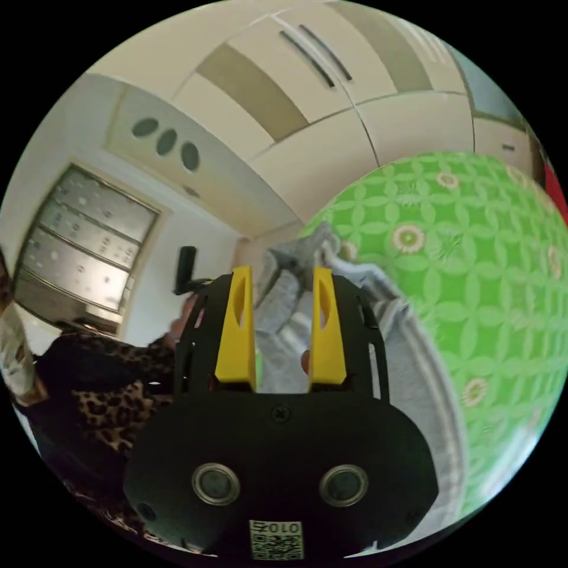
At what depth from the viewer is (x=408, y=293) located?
0.25 meters

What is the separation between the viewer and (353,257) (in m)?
0.34
